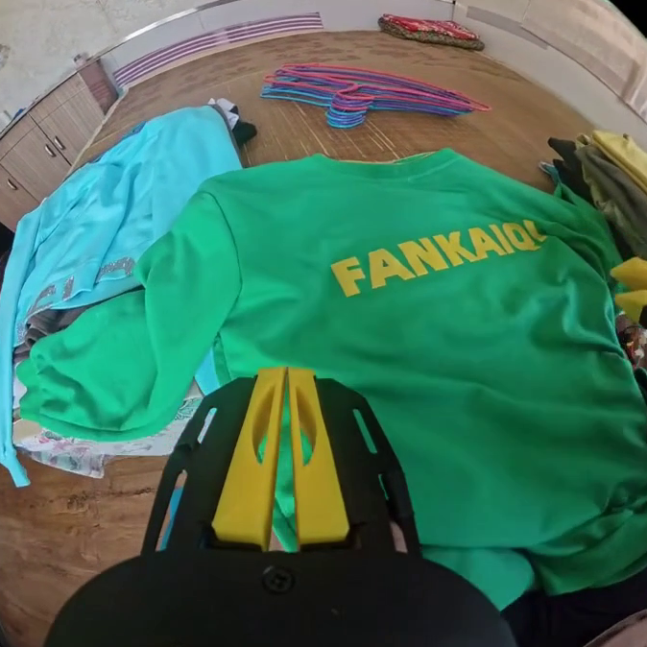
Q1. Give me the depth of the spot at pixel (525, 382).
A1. 25.2cm

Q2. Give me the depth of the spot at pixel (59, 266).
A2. 31.4cm

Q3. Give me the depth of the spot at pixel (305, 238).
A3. 32.7cm

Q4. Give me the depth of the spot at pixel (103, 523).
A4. 64.8cm

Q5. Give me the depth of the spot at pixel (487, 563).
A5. 15.5cm

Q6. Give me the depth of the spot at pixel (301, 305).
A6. 26.2cm

